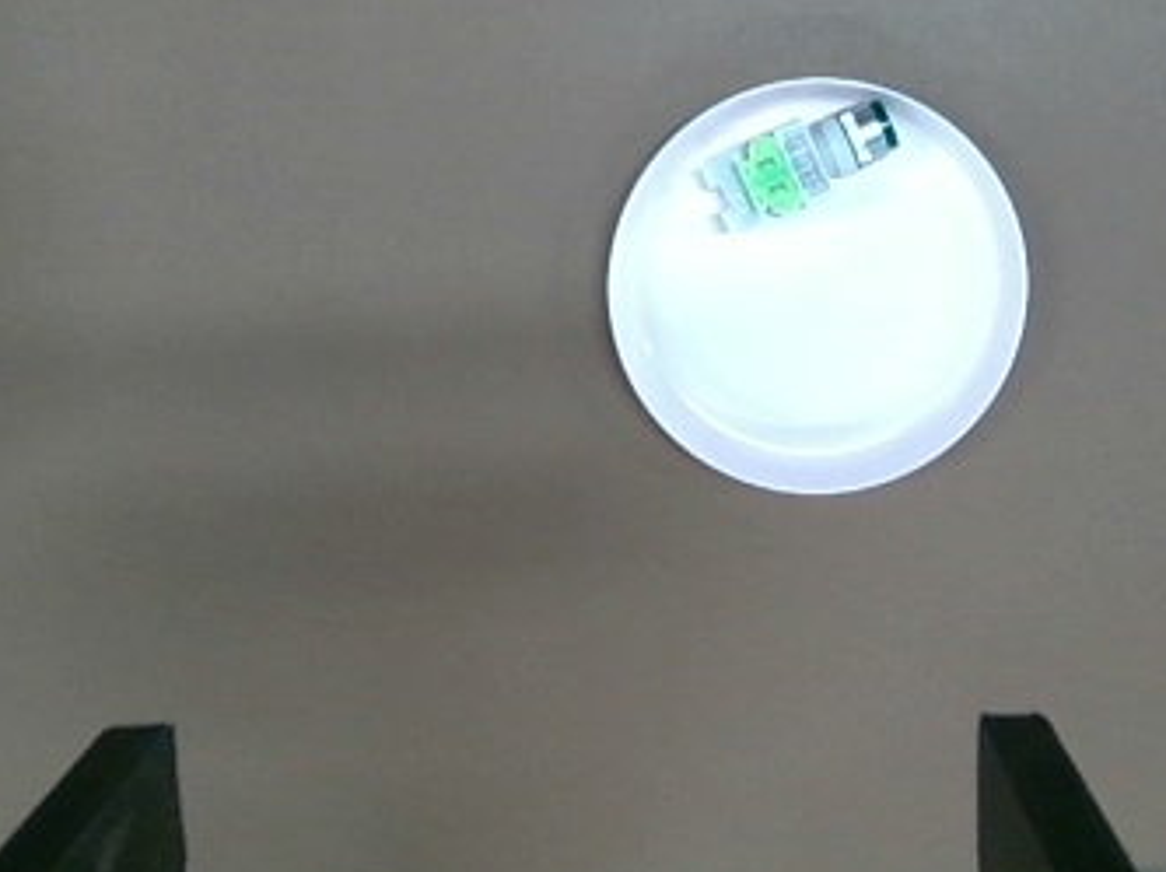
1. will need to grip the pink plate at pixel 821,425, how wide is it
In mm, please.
Around 186 mm across.
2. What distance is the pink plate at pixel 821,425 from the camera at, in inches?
The pink plate at pixel 821,425 sits about 24.2 in away.
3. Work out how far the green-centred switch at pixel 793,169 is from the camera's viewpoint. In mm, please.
It's about 579 mm away.
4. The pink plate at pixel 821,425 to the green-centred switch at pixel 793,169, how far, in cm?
About 12.1 cm.
